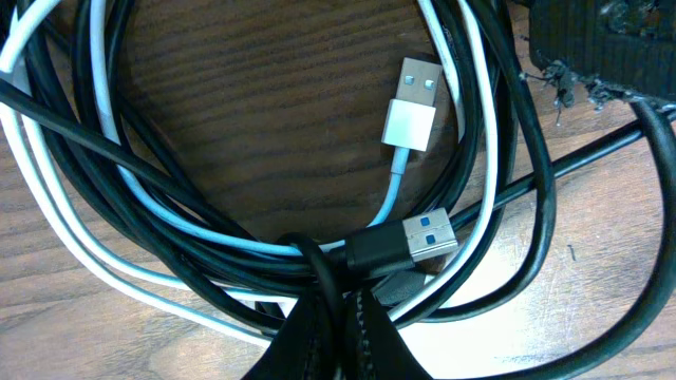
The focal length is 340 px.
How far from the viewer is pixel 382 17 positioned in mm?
100

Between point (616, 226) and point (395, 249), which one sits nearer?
point (395, 249)

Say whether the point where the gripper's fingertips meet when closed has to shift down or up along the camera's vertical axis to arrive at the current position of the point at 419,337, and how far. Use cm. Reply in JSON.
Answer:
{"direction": "down", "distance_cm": 2.2}

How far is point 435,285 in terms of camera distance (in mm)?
104

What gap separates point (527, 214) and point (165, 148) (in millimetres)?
122

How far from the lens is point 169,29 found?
10.1 centimetres

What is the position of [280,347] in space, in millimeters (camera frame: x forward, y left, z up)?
(64, 11, -29)

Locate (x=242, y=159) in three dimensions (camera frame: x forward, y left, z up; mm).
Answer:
(111, 32, 10)

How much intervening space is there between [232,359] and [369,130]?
0.335ft

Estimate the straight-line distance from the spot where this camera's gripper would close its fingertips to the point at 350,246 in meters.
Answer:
0.019

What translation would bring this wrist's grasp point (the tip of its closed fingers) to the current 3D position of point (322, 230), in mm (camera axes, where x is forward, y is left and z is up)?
(23, 5, 20)

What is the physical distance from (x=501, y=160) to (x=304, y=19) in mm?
71

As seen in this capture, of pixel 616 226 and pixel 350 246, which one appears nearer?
pixel 350 246

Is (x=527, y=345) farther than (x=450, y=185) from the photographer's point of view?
Yes

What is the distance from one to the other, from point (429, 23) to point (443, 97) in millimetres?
22

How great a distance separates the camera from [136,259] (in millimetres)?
118

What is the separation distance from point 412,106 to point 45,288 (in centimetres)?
14.5

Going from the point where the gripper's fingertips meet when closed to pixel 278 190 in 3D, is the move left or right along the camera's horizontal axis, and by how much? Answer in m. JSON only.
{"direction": "left", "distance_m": 0.020}

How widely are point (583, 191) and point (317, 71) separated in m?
0.096

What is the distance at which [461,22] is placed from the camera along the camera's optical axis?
98mm

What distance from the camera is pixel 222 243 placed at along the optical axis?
10.2 cm

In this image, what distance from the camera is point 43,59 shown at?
0.088 metres

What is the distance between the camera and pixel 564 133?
0.108 meters

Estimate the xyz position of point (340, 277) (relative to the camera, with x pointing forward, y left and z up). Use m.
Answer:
(0.100, 0.000, -0.025)

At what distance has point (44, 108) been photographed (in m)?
0.084
